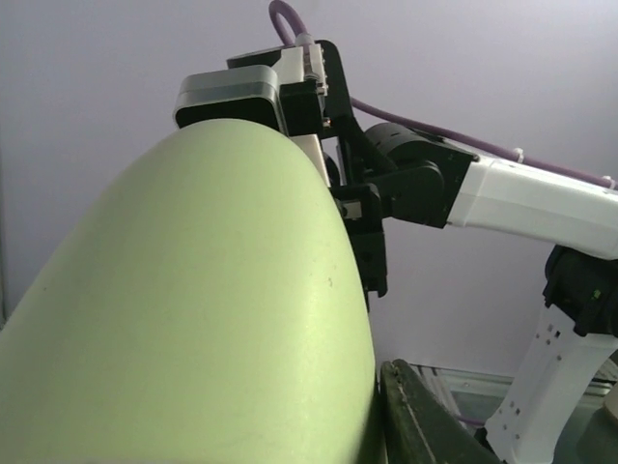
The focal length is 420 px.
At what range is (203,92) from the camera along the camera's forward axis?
0.169 metres

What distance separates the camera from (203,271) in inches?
2.84

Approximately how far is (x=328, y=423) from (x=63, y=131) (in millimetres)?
694

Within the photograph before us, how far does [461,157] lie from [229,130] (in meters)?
0.218

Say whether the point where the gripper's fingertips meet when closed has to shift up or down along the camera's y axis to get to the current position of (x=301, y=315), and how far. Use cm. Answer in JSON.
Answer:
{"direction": "up", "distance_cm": 2.0}

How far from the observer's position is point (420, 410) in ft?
0.217

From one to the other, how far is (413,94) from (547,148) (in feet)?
0.809

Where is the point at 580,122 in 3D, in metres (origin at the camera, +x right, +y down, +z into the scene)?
(0.437, -0.176, 0.647)

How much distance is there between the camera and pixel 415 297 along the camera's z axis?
770 mm

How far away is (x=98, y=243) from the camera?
0.080 meters

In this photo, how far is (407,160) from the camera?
0.281 meters

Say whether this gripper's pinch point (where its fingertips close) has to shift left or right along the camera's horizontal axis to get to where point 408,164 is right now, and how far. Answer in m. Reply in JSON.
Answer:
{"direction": "right", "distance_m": 0.061}

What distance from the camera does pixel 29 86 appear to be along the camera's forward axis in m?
0.602

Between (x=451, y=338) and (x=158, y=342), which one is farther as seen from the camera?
(x=451, y=338)

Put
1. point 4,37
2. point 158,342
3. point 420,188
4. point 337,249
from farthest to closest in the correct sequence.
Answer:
point 4,37, point 420,188, point 337,249, point 158,342

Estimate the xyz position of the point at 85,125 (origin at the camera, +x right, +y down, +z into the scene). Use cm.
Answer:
(-32.9, -15.7, 62.6)

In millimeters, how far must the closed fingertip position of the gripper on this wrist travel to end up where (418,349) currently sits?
779

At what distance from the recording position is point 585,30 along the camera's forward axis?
593mm

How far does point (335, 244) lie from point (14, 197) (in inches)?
28.87

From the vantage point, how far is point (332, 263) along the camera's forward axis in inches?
3.49

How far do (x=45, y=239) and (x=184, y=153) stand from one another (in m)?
0.711

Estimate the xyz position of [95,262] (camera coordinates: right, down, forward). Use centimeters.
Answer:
(-3.8, 0.5, 7.6)

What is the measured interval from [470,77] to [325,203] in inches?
23.78

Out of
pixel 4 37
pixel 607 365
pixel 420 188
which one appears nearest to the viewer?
pixel 420 188

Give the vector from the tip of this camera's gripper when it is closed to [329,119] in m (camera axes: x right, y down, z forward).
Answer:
(0.007, -0.105, 0.167)

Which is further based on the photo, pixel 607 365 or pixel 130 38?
pixel 607 365

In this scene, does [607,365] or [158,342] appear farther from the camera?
[607,365]
